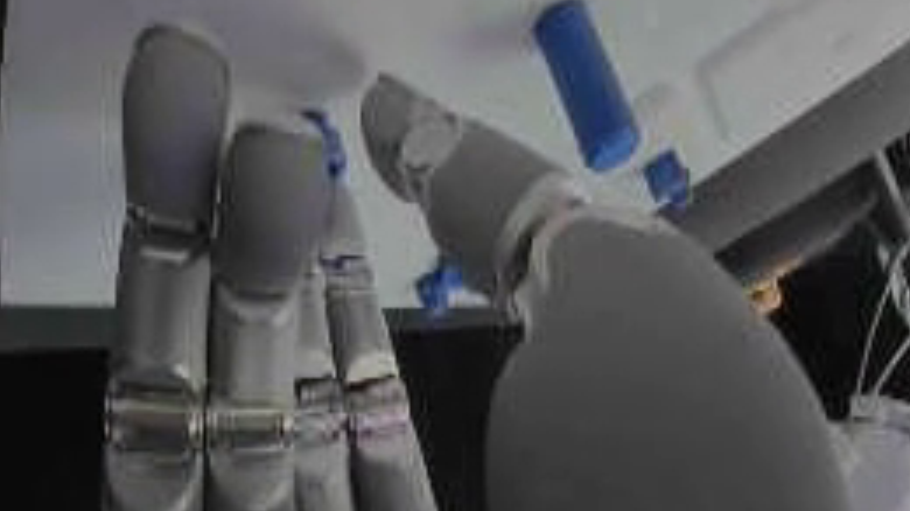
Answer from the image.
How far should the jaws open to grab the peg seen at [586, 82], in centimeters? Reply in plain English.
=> To fit around the peg seen at [586, 82], the fingers should spread 1.6 cm.
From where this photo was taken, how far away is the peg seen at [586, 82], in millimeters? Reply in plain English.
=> From the lens, the peg seen at [586, 82] is about 112 mm away.
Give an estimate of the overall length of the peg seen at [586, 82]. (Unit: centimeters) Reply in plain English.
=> The longest visible dimension of the peg seen at [586, 82] is 4.2 cm.
